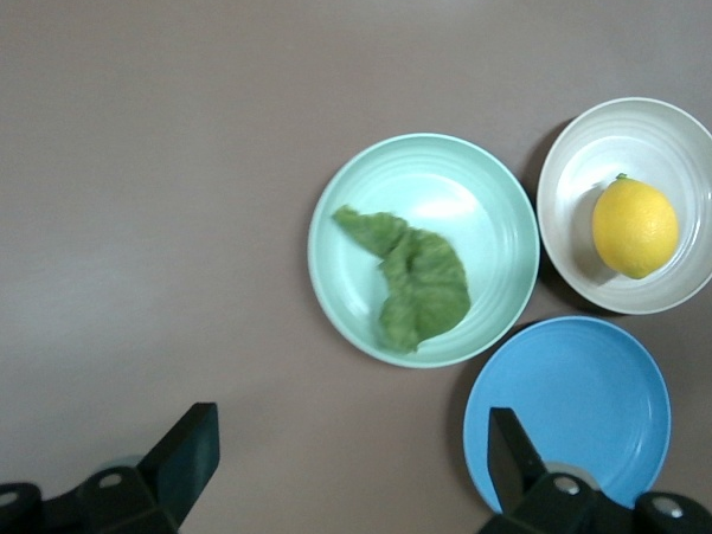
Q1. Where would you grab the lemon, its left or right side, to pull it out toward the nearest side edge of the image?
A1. right

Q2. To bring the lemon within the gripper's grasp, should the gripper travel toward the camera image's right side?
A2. yes

